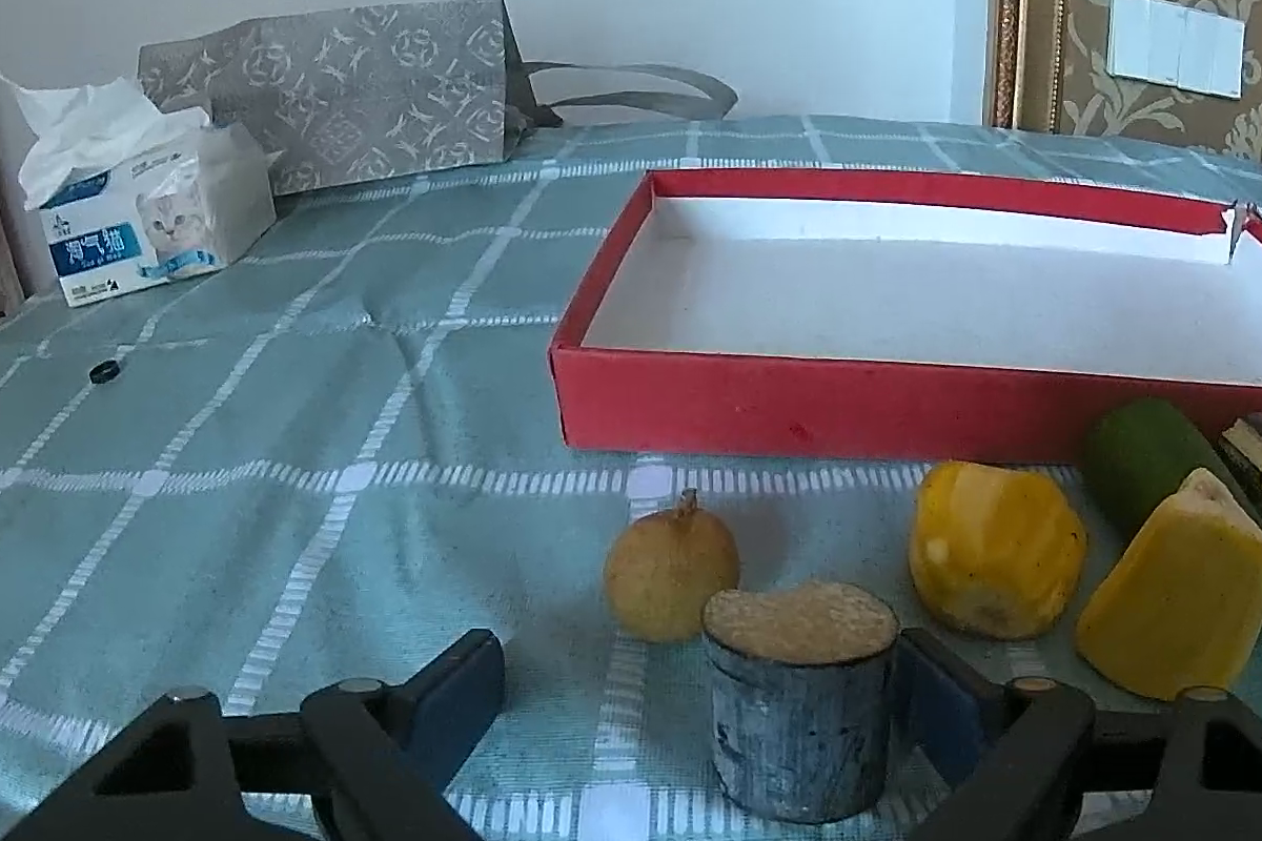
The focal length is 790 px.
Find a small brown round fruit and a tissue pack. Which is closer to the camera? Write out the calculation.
Small brown round fruit: at (672, 566), depth ~ 16.4 cm
Tissue pack: at (149, 208), depth ~ 35.3 cm
Depths: 16.4 < 35.3
Closer: small brown round fruit
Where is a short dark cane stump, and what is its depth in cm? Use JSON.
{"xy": [801, 702], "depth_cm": 12.3}
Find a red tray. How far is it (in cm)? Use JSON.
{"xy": [991, 408], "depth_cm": 20.6}
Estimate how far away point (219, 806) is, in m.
0.062
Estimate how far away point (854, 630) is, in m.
0.129
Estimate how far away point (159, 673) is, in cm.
16.0
